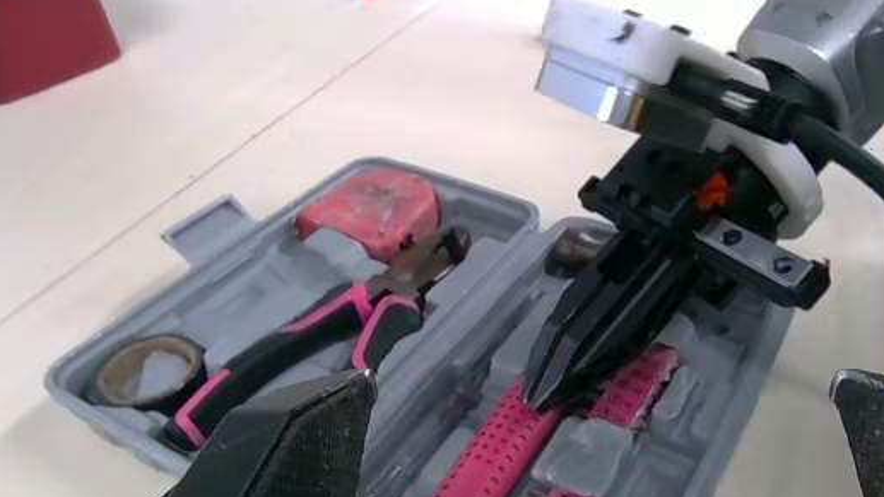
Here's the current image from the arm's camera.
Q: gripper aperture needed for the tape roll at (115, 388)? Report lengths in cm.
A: 4.0 centimetres
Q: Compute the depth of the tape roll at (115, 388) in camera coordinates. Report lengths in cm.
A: 26.0 centimetres
